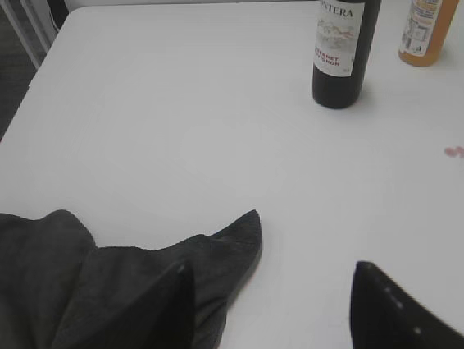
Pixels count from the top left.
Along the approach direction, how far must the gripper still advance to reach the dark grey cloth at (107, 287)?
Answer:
15.0 cm.
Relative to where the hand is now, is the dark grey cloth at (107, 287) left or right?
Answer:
Left.
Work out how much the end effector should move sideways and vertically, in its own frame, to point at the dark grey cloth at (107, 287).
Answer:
Left 11.8 cm, down 10.1 cm.
